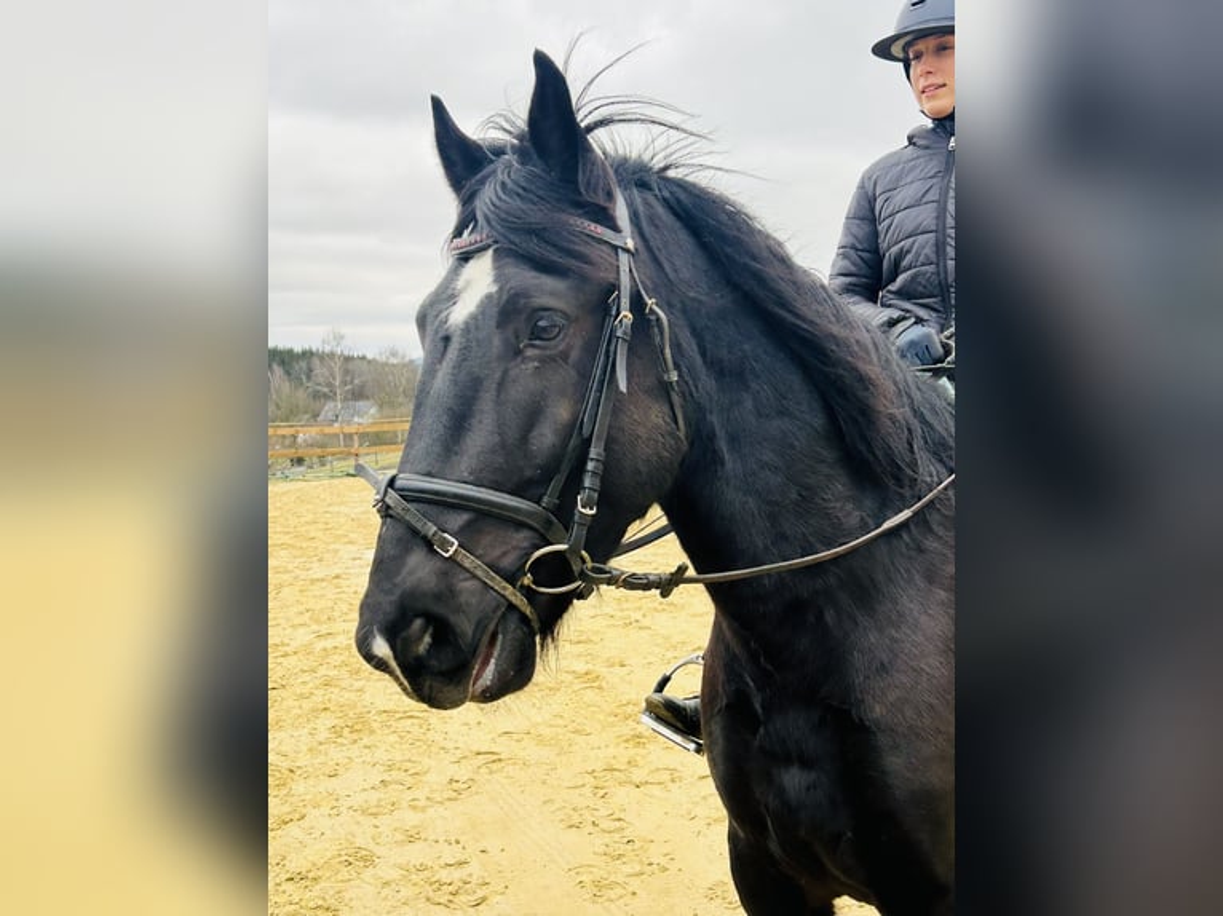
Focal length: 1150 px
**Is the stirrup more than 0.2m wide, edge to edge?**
nope

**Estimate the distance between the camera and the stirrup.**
around 1.8m

